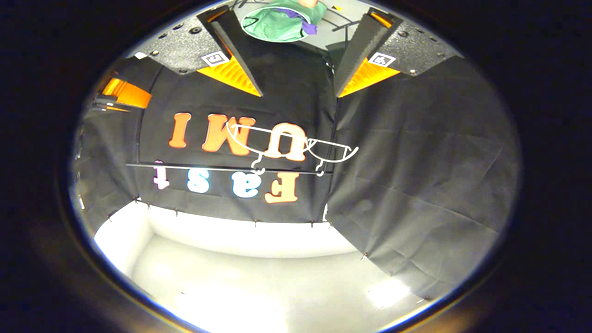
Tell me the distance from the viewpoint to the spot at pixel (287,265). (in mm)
1970 mm
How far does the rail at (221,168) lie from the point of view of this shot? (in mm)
496 mm
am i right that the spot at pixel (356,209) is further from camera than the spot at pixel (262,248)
nope
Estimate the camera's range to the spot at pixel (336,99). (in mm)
1098 mm
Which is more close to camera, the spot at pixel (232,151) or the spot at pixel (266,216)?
the spot at pixel (232,151)
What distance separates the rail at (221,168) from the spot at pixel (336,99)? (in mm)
1064 mm
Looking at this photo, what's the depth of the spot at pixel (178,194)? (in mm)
942 mm
